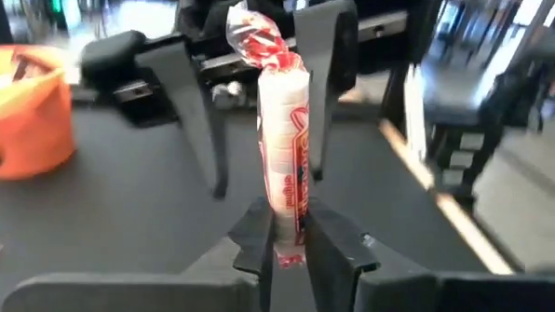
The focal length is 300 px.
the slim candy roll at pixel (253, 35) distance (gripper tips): 62 millimetres.
